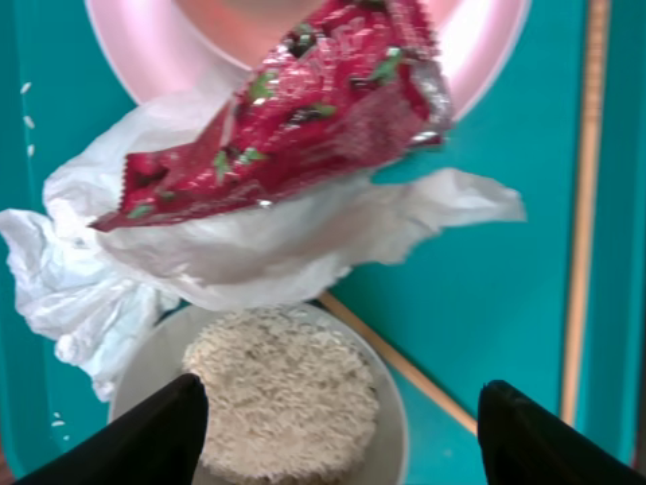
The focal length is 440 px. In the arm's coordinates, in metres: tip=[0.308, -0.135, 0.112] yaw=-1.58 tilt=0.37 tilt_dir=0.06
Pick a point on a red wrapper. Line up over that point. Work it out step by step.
Red wrapper: pixel (341, 101)
Spot straight below the gripper: (349, 293)
Gap right in the picture ~ -0.002 m
Gap up in the picture ~ 0.075 m
Picture right, in the arm's axes = (cos(yaw), sin(yaw)) = (cos(-1.58), sin(-1.58)) = (-0.009, -1.000)
Picture up, in the arm's axes = (-sin(yaw), cos(yaw)) = (1.000, -0.009)
Move = gap right * picture right + gap up * picture up = -0.002 * (-0.009, -1.000) + 0.075 * (1.000, -0.009) = (0.075, 0.001) m
Target = tip + move = (0.308, -0.135) + (0.075, 0.001) = (0.383, -0.134) m
Distance to move = sqrt(0.075**2 + 0.001**2) = 0.075 m
Lined up before the move (within 0.02 m)? 0.075 >= 0.02, so no
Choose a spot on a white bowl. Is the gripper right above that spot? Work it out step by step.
White bowl: pixel (152, 369)
Spot straight below the gripper: (349, 293)
Gap right in the picture ~ -0.083 m
Gap up in the picture ~ -0.028 m
Picture right, in the arm's axes = (cos(yaw), sin(yaw)) = (cos(-1.58), sin(-1.58)) = (-0.009, -1.000)
Picture up, in the arm's axes = (-sin(yaw), cos(yaw)) = (1.000, -0.009)
Move = gap right * picture right + gap up * picture up = -0.083 * (-0.009, -1.000) + (-0.028) * (1.000, -0.009) = (-0.027, 0.083) m
Target = tip + move = (0.308, -0.135) + (-0.027, 0.083) = (0.281, -0.052) m
Distance to move = sqrt((-0.027)**2 + 0.083**2) = 0.087 m
Lined up (within 0.02 m)? 0.087 >= 0.02, so no
